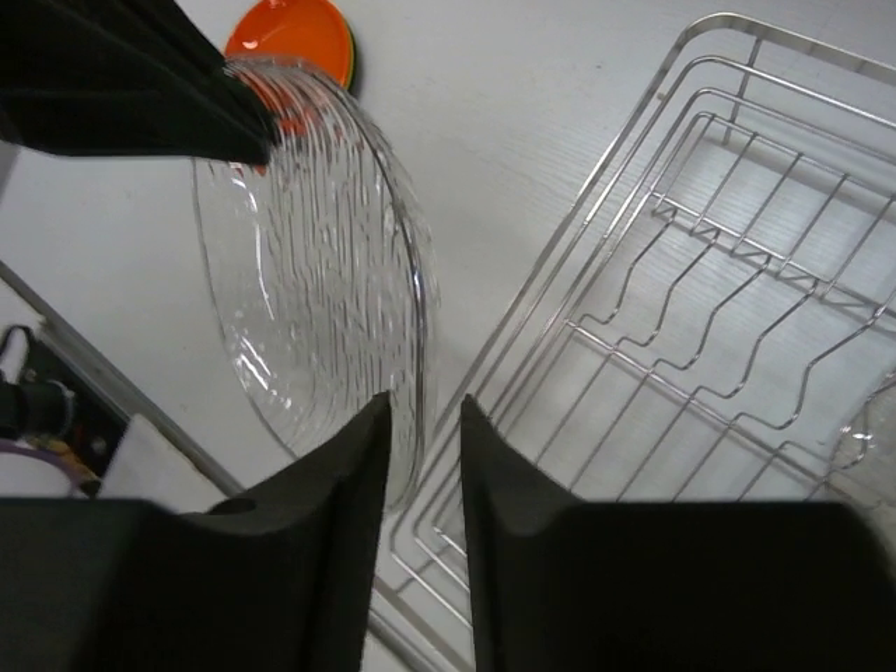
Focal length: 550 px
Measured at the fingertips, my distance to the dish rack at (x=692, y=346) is 303 mm.
